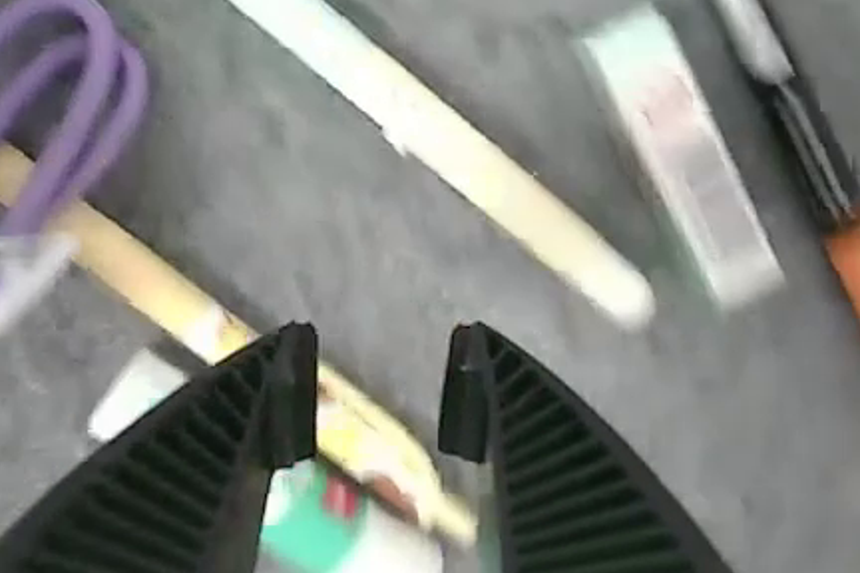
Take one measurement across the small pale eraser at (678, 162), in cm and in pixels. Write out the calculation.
Real span ≈ 1.7 cm
Edge pixels: (647, 180), (722, 139)
Span in the image = √((722 - 647)² + (180 - 139)²) = 85 px
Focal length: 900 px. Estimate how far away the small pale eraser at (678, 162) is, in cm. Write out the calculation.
Distance = focal length × real span / span in the image = 900 × 1.7 / 85 = 18.0 cm
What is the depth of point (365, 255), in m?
0.20
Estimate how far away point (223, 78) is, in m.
0.19
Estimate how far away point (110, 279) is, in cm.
18.8
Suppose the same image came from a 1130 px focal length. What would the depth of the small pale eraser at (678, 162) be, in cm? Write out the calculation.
Distance = focal length × real span / span in the image = 1130 × 1.7 / 85 = 22.6 cm
